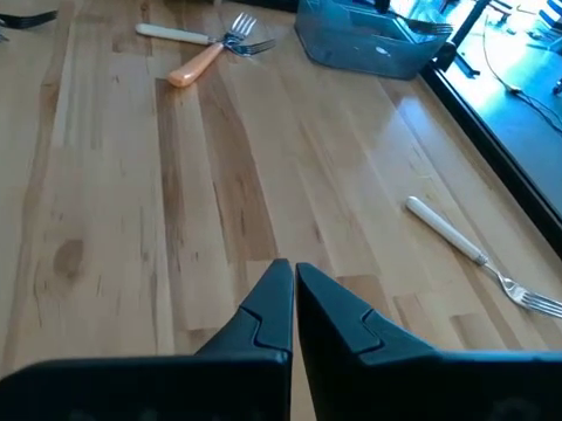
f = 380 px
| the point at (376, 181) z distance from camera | 0.403 m. |
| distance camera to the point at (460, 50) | 3.177 m. |
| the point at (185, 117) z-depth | 0.374 m. |
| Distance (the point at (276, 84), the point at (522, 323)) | 0.354 m. |
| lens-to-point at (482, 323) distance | 0.325 m. |
